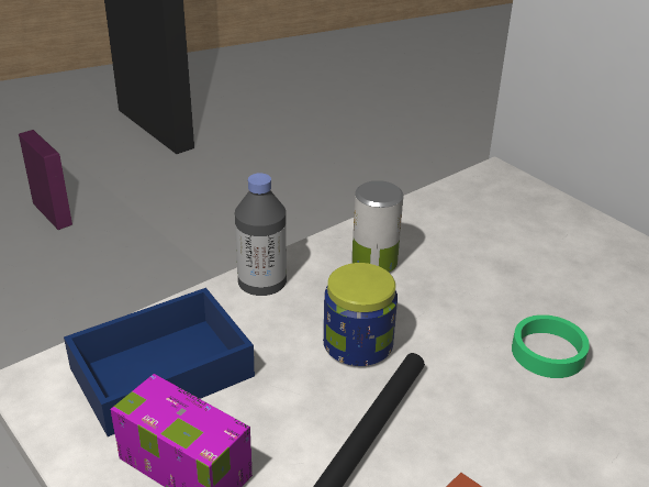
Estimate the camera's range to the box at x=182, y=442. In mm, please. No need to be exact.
Roughly 821 millimetres

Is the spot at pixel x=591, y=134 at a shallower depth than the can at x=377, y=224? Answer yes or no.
No

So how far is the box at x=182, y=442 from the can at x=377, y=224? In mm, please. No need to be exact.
Roughly 431 millimetres

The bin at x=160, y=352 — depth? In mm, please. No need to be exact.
Roughly 1036 millimetres

